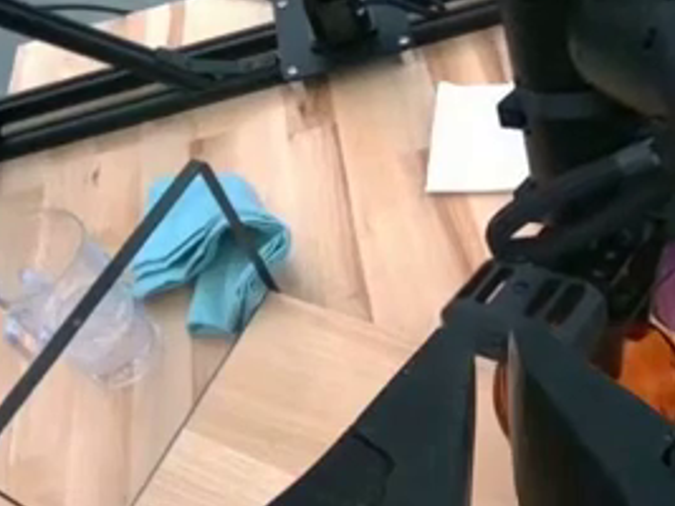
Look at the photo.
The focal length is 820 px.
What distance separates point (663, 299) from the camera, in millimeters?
It's roughly 505 millimeters from the lens.
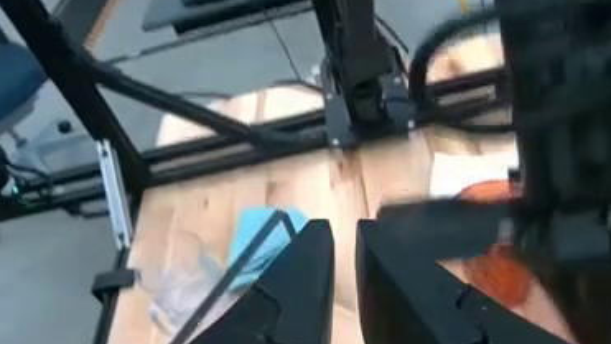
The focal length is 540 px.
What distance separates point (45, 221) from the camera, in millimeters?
It's roughly 2202 millimeters from the lens.
